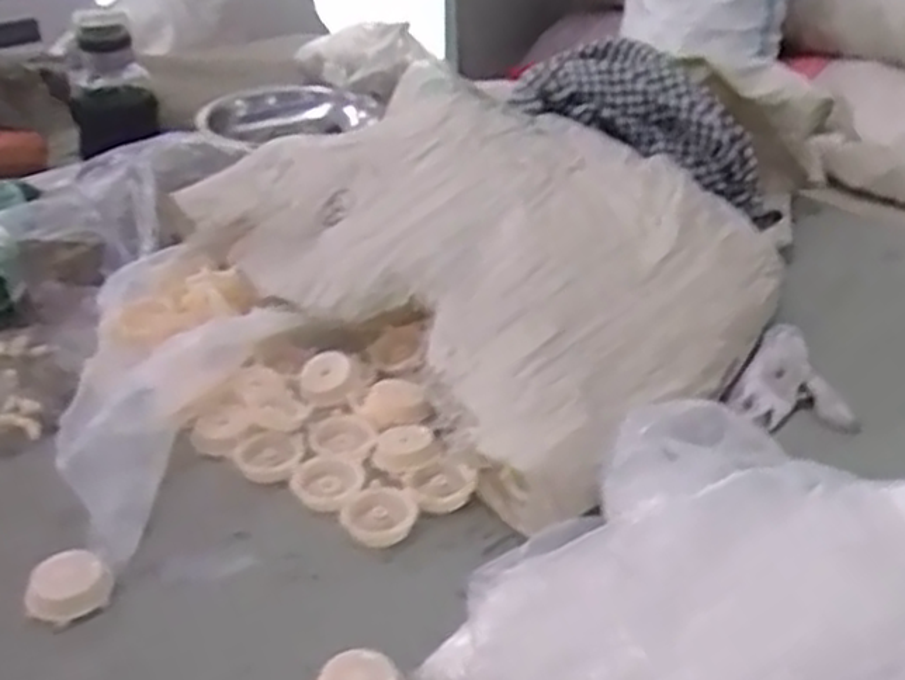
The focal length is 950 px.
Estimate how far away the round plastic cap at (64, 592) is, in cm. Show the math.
Edges: (26, 587), (113, 587)
True size ≈ 5.7 cm
Size in pixels = 113 − 26 = 87 px
Distance = focal length × true size ÷ size in pixels = 950 × 5.7 ÷ 87 = 62.2 cm
